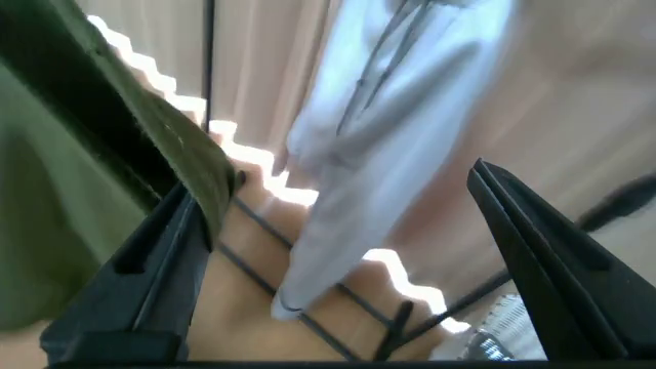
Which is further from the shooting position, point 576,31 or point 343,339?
point 343,339

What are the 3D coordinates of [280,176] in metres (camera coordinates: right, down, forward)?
(-0.164, -0.019, 1.218)

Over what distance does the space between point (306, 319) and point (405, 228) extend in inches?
16.90

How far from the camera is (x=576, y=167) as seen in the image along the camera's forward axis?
28.38 inches

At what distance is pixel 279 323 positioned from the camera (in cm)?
93.3

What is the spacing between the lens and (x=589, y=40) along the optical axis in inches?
22.98

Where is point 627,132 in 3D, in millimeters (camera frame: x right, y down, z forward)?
(583, -94, 638)

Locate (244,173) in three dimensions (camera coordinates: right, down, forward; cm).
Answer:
(-29.1, -3.0, 120.6)

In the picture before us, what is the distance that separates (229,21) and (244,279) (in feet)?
2.43

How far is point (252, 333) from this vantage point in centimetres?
89.9

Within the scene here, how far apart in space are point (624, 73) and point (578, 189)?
270mm

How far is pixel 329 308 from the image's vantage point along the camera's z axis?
3.253 feet

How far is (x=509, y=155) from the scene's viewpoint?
2.552 ft

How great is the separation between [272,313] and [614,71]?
37.22 inches

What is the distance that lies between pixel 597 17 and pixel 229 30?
0.85 metres

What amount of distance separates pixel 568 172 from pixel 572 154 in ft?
0.16

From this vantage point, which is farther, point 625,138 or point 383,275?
point 383,275

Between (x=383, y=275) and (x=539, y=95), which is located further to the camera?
(x=383, y=275)

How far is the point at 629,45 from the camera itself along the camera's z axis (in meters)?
0.56

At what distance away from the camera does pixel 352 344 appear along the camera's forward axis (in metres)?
0.95

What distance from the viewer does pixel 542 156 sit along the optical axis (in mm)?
740
